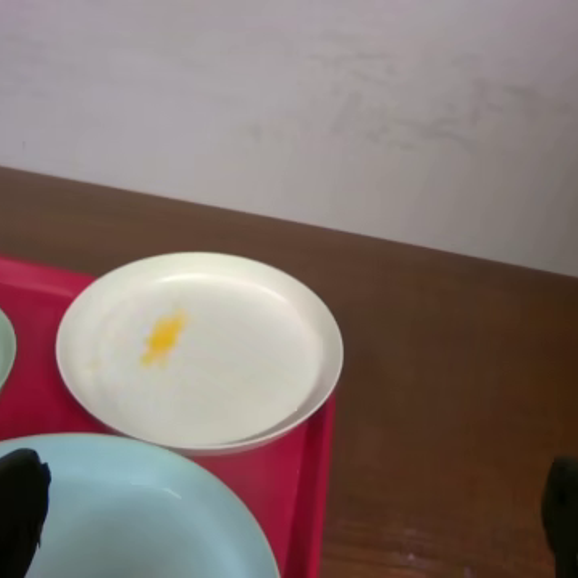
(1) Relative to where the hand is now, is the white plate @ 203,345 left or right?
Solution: Left, I think.
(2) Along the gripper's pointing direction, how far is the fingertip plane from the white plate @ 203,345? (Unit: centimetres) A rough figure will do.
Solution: 25 centimeters in the pointing direction.
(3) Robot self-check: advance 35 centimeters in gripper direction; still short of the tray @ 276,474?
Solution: no
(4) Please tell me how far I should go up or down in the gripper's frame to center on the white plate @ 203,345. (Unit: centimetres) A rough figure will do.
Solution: You'd move 12 centimeters down.
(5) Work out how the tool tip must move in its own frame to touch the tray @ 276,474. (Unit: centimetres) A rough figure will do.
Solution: Shift 1 centimeter left, 15 centimeters down and 15 centimeters forward.
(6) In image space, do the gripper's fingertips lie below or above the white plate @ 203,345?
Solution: The gripper's fingertips appear below the white plate @ 203,345 in the frame.
